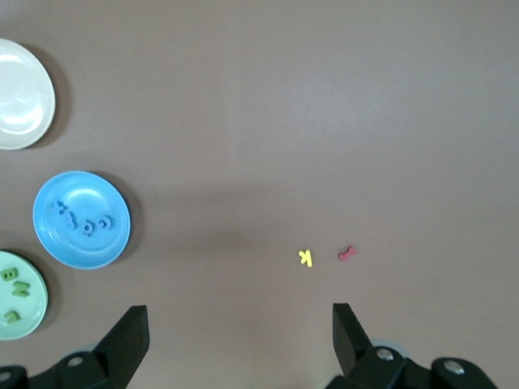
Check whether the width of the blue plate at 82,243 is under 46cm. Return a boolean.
true
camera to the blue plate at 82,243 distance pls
64.2cm
